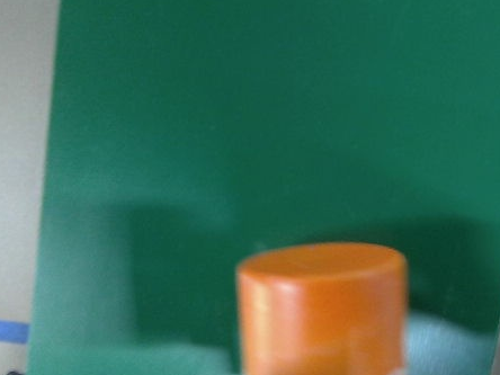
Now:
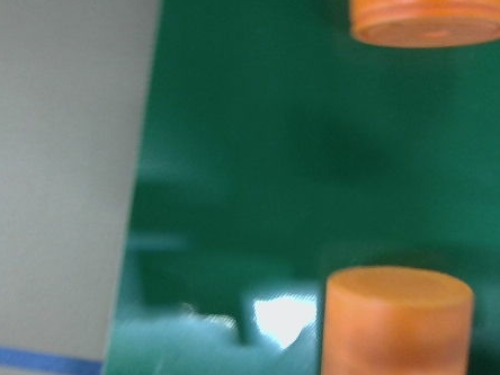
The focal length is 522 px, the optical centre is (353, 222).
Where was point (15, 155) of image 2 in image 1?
out of view
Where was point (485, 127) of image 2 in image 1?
[437, 24]
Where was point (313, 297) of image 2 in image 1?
moved
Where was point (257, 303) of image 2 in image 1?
moved
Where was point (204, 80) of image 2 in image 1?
out of view
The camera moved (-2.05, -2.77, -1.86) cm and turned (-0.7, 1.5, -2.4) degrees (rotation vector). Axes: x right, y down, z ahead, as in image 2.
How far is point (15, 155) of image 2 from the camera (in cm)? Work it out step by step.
In image 1: out of view, so can't triangulate
Depth: about 23.5 cm
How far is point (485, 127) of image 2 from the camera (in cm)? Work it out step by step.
In image 1: (437, 24)
Lens distortion: small
Corrected for the turn = (437, 24) rotated by (0.7, -1.5, 2.4) degrees = (432, 21)
Disparity in y = 21 - 127 = -106 px
Pixels from centre = 21 - 222 = -201 px
Depth = (focal length * move down - pixels from centre * move ahead) / disparity = (522 * (-2.77) - (-201) * (-1.86)) / (-106) = (-1445.94 - 373.86) / (-106) = -1819.8 / (-106) = 17.2 cm
